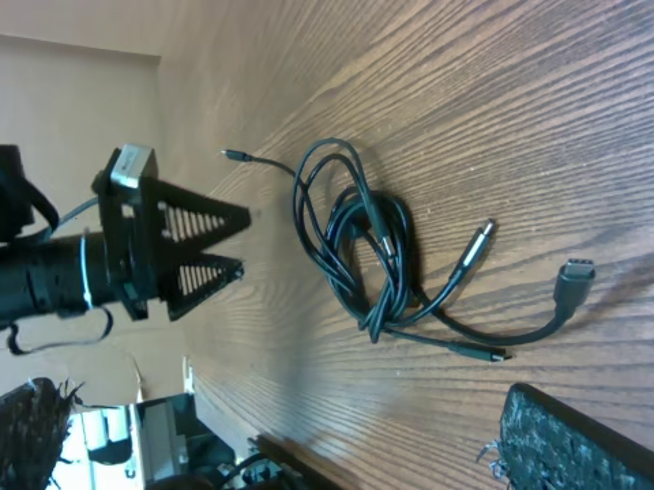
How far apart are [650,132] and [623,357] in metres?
0.095

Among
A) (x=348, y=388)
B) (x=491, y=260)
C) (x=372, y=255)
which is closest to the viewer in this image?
(x=491, y=260)

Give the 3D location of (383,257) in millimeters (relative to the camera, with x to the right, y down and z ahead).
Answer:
(38, 9, 312)

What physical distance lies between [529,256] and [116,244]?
0.250 meters

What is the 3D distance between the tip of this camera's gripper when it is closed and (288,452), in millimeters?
485

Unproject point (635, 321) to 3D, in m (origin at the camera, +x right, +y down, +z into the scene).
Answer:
(0.130, 0.033, 0.198)

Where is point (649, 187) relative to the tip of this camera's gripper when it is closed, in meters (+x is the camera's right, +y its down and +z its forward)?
(0.138, -0.058, 0.095)

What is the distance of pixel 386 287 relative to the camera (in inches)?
12.32

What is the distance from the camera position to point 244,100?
0.547m

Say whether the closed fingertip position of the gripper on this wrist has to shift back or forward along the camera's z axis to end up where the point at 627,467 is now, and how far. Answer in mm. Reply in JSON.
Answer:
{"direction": "back", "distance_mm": 30}

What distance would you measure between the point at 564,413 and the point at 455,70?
9.06 inches

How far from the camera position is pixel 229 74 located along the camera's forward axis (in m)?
0.583

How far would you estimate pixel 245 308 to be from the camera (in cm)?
60.9

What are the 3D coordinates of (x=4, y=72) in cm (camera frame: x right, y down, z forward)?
(-65.8, -35.3, 84.0)

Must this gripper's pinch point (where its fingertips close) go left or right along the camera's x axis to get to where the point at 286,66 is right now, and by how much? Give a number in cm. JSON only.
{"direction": "left", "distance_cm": 3.3}

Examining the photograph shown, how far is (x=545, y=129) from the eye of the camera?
8.78 inches

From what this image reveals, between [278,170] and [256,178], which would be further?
[256,178]

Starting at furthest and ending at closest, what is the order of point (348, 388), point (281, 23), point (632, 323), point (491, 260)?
point (281, 23) > point (348, 388) > point (491, 260) > point (632, 323)

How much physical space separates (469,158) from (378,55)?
0.378 feet

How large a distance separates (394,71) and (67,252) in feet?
0.855

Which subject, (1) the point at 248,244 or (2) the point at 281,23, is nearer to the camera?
(2) the point at 281,23

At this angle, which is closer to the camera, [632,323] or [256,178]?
[632,323]

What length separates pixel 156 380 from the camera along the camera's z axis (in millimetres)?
934

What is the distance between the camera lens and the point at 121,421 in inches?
53.78

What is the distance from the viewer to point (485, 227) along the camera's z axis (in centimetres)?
25.6

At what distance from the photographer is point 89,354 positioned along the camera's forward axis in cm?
87.3

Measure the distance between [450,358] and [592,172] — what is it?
14.0cm
